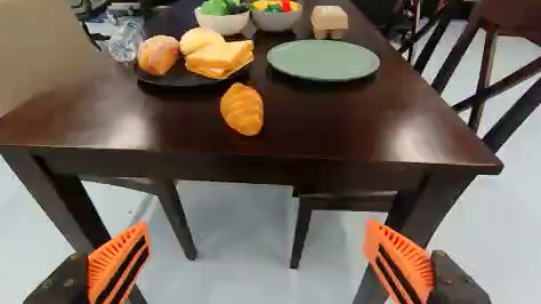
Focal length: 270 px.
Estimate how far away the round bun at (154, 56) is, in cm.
58.6
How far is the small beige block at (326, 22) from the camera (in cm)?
75.8
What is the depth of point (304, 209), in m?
0.80
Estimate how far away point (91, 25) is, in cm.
357.9
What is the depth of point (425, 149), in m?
0.39
